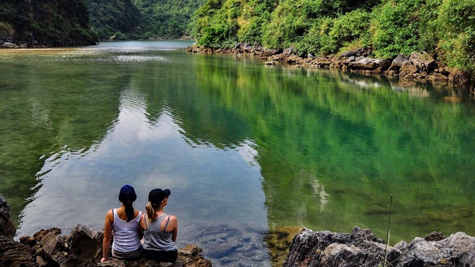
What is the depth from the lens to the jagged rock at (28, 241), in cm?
501.2
